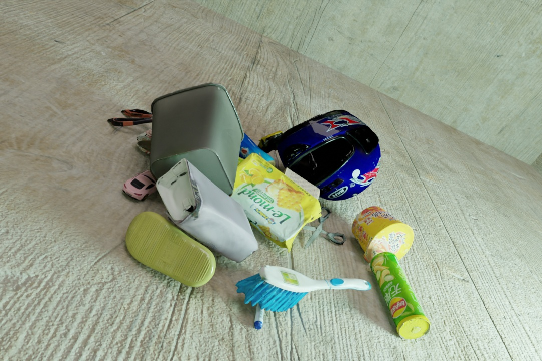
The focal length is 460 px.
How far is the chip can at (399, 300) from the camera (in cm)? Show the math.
Edges: (376, 254), (419, 337)
Real span across the view ≈ 21.8 cm
Apparent span = sqrt((419 - 376)^2 + (337 - 254)^2) = 93 px
Distance = focal length * real span / apparent span = 460 * 21.8 / 93 = 107.8 cm
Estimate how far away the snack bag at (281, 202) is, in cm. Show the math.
Edges: (239, 158), (318, 218)
Real span across the view ≈ 23.9 cm
Apparent span = sqrt((318 - 239)^2 + (218 - 158)^2) = 99 px
Distance = focal length * real span / apparent span = 460 * 23.9 / 99 = 111.1 cm
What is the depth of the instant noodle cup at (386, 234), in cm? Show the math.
Edges: (352, 233), (413, 233)
Real span across the view ≈ 16.1 cm
Apparent span = 413 - 352 = 61 px
Distance = focal length * real span / apparent span = 460 * 16.1 / 61 = 121.4 cm
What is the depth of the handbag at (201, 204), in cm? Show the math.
Edges: (161, 175), (253, 252)
Real span across the view ≈ 23.8 cm
Apparent span = sqrt((253 - 161)^2 + (252 - 175)^2) = 120 px
Distance = focal length * real span / apparent span = 460 * 23.8 / 120 = 91.2 cm
